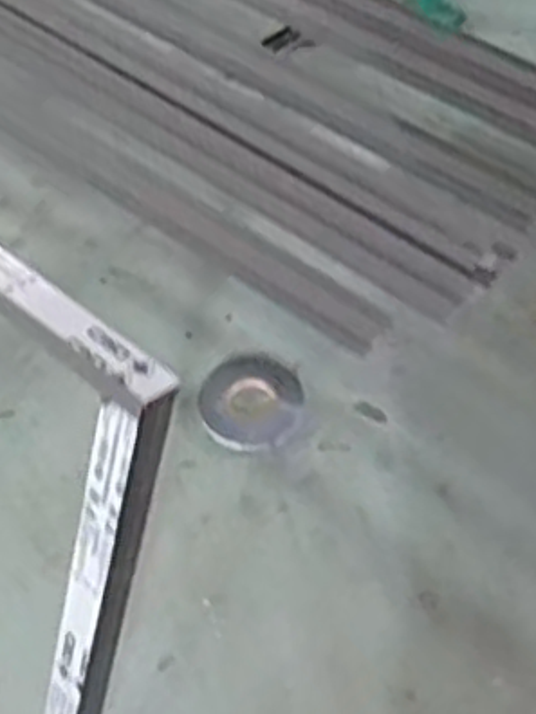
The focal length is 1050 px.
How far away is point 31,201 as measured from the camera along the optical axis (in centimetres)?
191.2

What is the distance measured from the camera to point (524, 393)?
1.70 m

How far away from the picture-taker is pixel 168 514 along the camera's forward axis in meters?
1.60

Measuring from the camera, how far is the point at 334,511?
62.62 inches

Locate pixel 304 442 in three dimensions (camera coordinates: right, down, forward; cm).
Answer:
(5.7, 13.8, 167.5)

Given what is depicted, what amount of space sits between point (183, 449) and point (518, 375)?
0.56 meters

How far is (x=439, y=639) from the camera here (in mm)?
1453

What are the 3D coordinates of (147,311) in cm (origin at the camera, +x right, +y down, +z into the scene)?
(-21.3, -7.9, 185.0)

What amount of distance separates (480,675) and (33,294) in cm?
96.6

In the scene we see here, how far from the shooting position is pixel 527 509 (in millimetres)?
1580

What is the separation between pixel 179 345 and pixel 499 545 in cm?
64.9

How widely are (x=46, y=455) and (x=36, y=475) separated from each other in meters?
0.04

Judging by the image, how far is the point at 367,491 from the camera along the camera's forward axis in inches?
63.15

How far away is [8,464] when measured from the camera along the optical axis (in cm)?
164.8

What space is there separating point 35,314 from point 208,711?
0.88 m

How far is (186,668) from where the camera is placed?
4.810 feet

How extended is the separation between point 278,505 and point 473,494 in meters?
0.30

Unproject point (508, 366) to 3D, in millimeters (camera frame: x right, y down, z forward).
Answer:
(393, 18, 1731)
